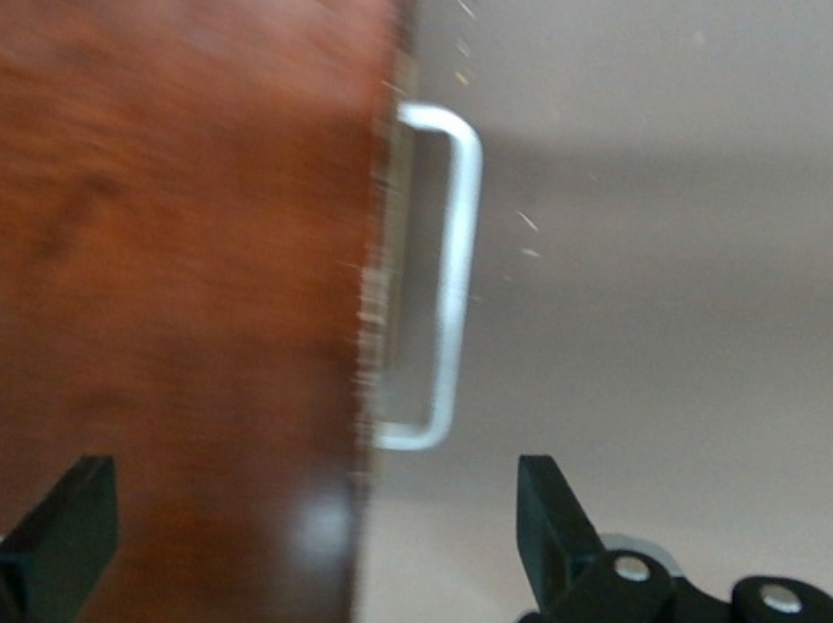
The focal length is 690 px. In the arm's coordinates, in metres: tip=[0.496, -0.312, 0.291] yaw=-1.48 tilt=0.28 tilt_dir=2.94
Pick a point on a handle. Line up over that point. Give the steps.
Handle: pixel (446, 277)
Where the gripper would land: (353, 307)
Error right in the image ≈ 0.043 m
Error up in the image ≈ -0.083 m (measured parallel to the ground, though from here the point appears above the landing spot)
Image right, in the arm's axes = (cos(yaw), sin(yaw)) = (cos(-1.48), sin(-1.48)) = (0.091, -0.996)
Image up, in the arm's axes = (-sin(yaw), cos(yaw)) = (0.996, 0.091)
Move = error right × image right + error up × image up = 0.043 × (0.091, -0.996) + (-0.083) × (0.996, 0.091) = (-0.079, -0.050) m
Target = tip + move = (0.496, -0.312) + (-0.079, -0.050) = (0.417, -0.362) m
Distance to move = √((-0.079)² + (-0.050)²) = 0.093 m
Lined up already (within 0.02 m)? 0.093 ≥ 0.02, so no
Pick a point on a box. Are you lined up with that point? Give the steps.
Box: pixel (90, 182)
Where the gripper would land: (353, 307)
Error right in the image ≈ -0.092 m
Error up in the image ≈ 0.046 m
Image right, in the arm's axes = (cos(yaw), sin(yaw)) = (cos(-1.48), sin(-1.48)) = (0.091, -0.996)
Image up, in the arm's axes = (-sin(yaw), cos(yaw)) = (0.996, 0.091)
Move = error right × image right + error up × image up = -0.092 × (0.091, -0.996) + 0.046 × (0.996, 0.091) = (0.037, 0.096) m
Target = tip + move = (0.496, -0.312) + (0.037, 0.096) = (0.533, -0.216) m
Distance to move = √(0.037² + 0.096²) = 0.103 m
Lined up (within 0.02 m)? 0.103 ≥ 0.02, so no
